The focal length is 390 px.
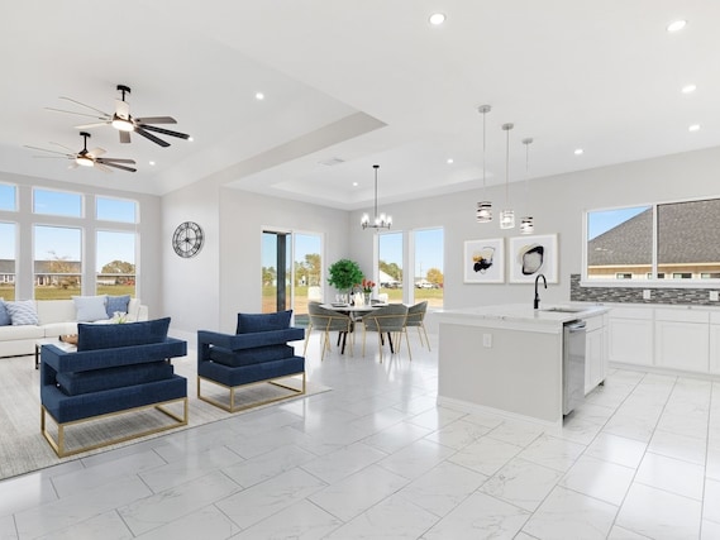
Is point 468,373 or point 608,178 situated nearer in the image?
point 468,373

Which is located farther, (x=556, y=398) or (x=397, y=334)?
(x=397, y=334)

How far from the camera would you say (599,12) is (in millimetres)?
2495

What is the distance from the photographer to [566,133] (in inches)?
181

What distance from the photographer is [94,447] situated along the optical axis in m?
2.87

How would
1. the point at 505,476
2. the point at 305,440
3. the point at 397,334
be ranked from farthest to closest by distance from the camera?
the point at 397,334 > the point at 305,440 > the point at 505,476

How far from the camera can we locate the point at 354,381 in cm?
472

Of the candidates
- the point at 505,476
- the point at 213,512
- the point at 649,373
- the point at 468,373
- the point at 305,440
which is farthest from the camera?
the point at 649,373

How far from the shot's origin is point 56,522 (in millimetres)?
1998

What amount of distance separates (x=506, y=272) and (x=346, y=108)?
4002 millimetres

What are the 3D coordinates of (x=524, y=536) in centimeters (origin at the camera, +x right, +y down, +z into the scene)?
(80, 129, 191)

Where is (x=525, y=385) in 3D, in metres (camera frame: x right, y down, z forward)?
(1.42, 0.99, 3.38)

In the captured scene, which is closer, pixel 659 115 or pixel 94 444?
pixel 94 444

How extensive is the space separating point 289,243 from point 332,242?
1156 millimetres

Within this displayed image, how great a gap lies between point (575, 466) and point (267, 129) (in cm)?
533

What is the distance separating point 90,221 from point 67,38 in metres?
5.40

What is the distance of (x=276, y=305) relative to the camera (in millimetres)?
8571

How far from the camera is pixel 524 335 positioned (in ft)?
11.1

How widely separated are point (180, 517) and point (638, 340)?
18.5 ft

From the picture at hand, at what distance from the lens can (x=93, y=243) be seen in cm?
812

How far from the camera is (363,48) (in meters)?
2.93

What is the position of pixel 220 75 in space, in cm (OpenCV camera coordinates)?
(-152, -212, 431)

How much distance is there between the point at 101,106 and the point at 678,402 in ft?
24.6
